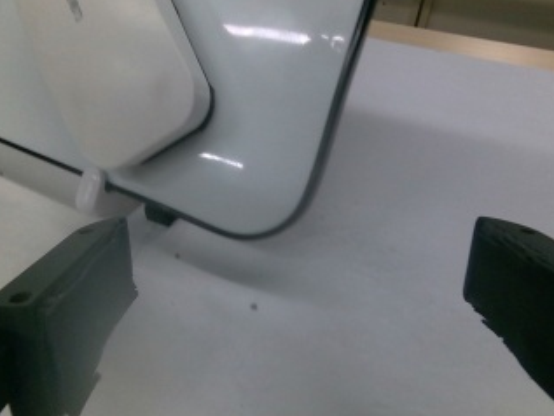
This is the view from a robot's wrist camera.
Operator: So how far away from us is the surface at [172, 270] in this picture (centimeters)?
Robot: 17.9 cm
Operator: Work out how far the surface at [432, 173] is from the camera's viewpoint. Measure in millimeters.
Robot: 232 mm
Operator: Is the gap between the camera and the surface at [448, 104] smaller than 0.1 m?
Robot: nope
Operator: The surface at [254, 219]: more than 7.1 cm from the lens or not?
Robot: yep
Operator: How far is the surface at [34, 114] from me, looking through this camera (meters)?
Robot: 0.194 m
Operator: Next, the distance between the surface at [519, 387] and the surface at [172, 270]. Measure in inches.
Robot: 5.9 in
